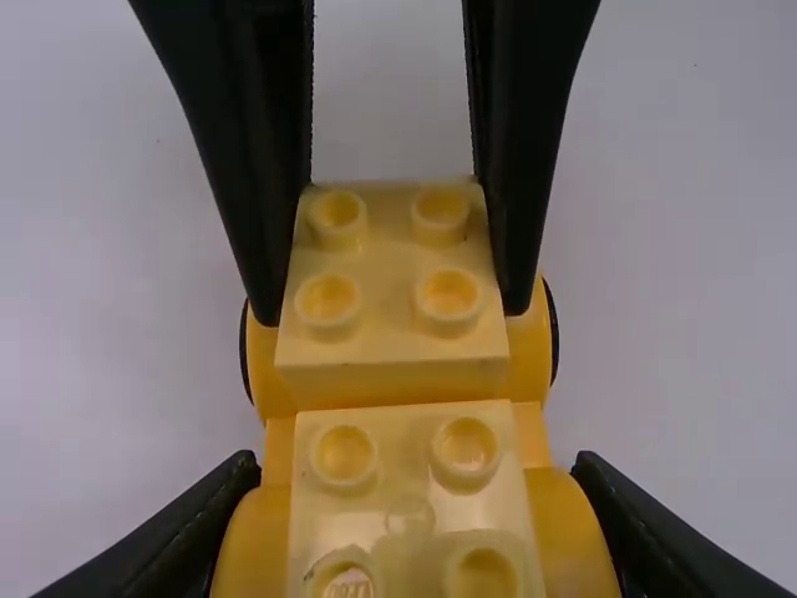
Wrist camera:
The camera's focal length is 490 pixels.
Right now, the block at (411,498) is 1 in from the gripper tips.
